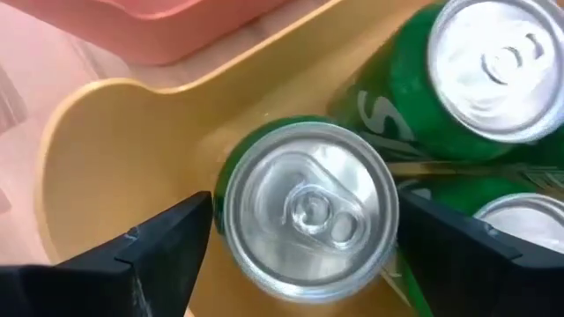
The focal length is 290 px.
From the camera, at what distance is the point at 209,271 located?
17.1cm

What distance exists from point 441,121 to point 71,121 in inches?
4.81

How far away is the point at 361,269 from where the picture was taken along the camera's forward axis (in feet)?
0.274

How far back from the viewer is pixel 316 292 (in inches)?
3.26

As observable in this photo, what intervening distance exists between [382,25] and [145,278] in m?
0.220

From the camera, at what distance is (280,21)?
8.47 inches

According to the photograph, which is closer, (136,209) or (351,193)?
(351,193)

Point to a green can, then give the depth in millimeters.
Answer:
(303, 207), 84 millimeters

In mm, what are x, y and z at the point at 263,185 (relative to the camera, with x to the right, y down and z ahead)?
(-5, 8, 85)

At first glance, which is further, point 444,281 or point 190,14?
point 190,14

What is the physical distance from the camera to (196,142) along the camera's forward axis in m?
0.193

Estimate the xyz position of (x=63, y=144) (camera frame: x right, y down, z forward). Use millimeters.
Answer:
(-71, -4, 92)

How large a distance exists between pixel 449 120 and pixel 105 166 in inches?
5.01

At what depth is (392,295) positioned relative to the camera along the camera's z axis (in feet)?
0.631

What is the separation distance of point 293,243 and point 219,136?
0.133m

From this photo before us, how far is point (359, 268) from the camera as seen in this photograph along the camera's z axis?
0.084 metres

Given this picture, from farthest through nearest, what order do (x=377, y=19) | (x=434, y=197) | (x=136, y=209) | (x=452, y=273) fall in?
(x=377, y=19)
(x=136, y=209)
(x=434, y=197)
(x=452, y=273)

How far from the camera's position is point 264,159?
0.085m
